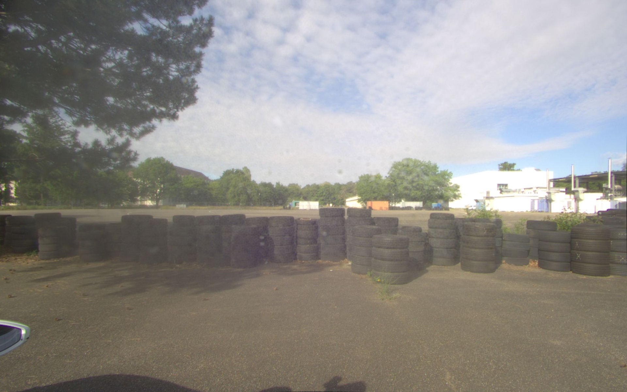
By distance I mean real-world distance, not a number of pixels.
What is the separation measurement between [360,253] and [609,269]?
17.6 ft

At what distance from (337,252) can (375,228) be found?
1.52 m

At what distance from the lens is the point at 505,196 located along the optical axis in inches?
3142

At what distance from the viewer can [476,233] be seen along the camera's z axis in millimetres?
6891

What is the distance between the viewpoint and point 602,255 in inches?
270

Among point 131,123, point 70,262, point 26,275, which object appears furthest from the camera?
point 131,123

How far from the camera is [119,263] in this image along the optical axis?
792 cm

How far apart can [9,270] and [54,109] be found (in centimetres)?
380

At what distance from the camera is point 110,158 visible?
1136cm

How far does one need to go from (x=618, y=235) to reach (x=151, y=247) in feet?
35.3

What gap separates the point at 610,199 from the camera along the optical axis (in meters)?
55.1

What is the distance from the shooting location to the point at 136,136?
10.7 m

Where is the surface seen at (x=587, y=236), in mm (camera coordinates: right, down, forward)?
(5984, 737, 7005)

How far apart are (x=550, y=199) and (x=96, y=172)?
82.1 meters

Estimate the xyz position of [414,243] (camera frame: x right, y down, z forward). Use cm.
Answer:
(217, 86, 693)

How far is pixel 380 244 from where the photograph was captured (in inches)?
228

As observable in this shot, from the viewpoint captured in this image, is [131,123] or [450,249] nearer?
[450,249]

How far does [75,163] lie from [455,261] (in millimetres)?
11742

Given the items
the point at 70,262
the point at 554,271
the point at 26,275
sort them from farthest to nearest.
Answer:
the point at 70,262, the point at 554,271, the point at 26,275

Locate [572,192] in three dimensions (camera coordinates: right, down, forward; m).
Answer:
(55.62, -1.85, 68.99)

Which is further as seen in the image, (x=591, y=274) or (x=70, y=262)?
(x=70, y=262)

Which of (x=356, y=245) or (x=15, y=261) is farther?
(x=15, y=261)

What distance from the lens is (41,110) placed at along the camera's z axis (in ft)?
17.6
